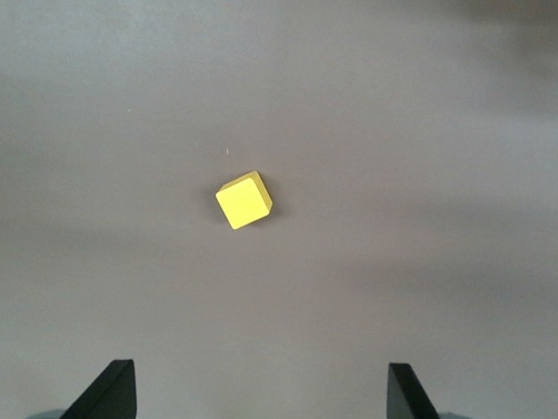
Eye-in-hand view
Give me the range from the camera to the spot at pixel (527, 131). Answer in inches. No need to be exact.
Approximately 20 inches.

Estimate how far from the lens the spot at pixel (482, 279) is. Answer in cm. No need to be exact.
Approximately 57 centimeters.

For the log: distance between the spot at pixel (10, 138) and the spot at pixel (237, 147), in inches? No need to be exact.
Approximately 12 inches.

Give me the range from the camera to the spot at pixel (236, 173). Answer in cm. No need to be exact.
Approximately 56 centimeters.

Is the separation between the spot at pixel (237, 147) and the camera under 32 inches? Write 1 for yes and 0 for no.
1

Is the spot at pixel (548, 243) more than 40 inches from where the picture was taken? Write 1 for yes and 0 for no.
0

